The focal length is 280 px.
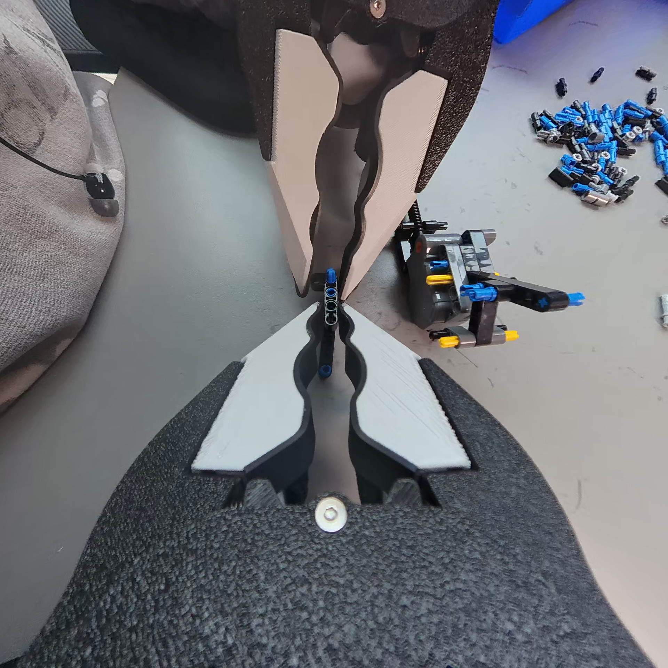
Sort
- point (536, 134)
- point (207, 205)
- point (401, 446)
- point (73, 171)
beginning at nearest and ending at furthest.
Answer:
point (401, 446)
point (73, 171)
point (207, 205)
point (536, 134)

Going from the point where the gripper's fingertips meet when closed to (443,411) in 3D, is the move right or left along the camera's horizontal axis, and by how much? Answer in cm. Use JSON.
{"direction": "right", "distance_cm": 3.0}

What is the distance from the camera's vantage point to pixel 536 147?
229 mm

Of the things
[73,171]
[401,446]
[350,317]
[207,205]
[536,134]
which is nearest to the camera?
[401,446]

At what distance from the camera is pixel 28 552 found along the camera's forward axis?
0.408 ft

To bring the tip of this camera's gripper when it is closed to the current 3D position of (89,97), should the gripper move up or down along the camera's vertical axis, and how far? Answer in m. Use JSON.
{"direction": "up", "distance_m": 0.139}

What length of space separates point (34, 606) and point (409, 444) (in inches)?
7.04

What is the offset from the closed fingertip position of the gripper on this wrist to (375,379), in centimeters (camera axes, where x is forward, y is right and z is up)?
(-6.5, 1.3, -2.9)

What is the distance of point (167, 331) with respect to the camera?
157 millimetres

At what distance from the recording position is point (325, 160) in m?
0.201

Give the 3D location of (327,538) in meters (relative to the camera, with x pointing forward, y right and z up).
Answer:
(0.049, -0.001, -0.035)

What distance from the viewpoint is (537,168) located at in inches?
8.80

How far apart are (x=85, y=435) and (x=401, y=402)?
15.7 centimetres

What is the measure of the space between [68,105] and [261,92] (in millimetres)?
113

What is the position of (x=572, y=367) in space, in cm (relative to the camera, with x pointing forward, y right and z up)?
(18.1, 15.4, -2.2)

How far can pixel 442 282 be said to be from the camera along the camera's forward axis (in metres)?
0.144

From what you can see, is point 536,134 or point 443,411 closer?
point 443,411

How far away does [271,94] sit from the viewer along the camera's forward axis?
106 mm

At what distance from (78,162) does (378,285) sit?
174 mm

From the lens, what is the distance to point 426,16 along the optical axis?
0.099 meters

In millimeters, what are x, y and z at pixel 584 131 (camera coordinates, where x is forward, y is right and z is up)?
(235, 210, 170)

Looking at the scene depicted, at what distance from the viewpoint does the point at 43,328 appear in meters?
0.129

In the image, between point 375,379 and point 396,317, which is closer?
point 375,379

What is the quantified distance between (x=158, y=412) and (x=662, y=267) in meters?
0.357

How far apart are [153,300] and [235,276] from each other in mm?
47

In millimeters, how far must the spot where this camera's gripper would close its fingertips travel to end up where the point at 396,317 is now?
46
